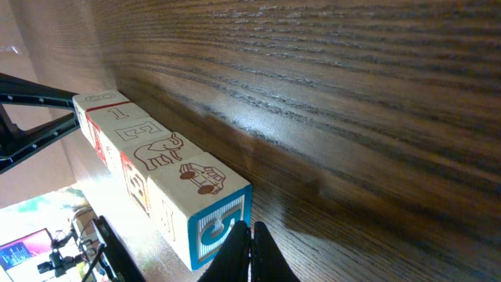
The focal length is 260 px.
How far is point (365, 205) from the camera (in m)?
0.067
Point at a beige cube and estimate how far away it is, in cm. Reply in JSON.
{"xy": [200, 194], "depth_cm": 9.3}
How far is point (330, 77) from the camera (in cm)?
6.4
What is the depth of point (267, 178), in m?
0.094
